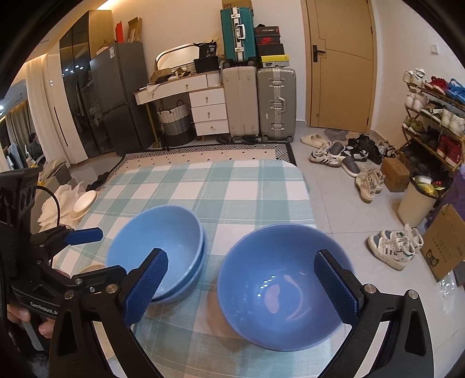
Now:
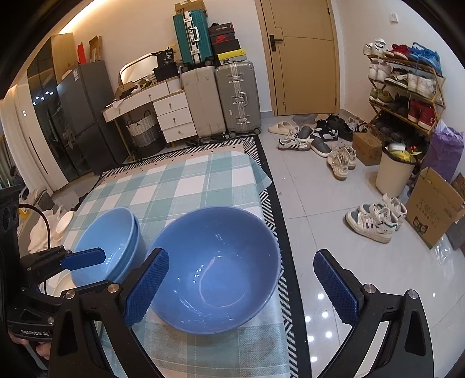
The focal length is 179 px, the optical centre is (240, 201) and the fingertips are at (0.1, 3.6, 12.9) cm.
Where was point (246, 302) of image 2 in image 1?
[308, 320]
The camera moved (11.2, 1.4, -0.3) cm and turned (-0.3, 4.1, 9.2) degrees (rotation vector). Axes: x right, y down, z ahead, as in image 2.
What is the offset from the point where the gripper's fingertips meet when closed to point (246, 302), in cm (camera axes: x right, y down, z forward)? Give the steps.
In image 1: (308, 320)
Lens distortion: too large to triangulate
Depth ~ 22.9 cm
Right of the camera ~ 0.9 cm
Down from the camera ~ 14.6 cm
Offset = (right, down, depth) - fingertips = (0.9, 14.6, 22.9) - (0.1, 3.6, 12.9) = (0.8, 11.0, 10.0) cm
Between the fingers? no
